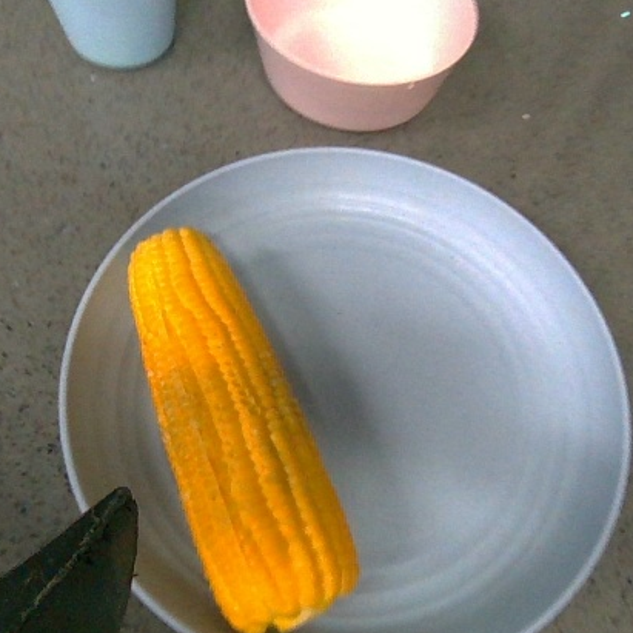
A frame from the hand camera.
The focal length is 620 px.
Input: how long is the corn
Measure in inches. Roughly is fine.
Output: 6 in.
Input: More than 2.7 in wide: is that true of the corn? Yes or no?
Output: No.
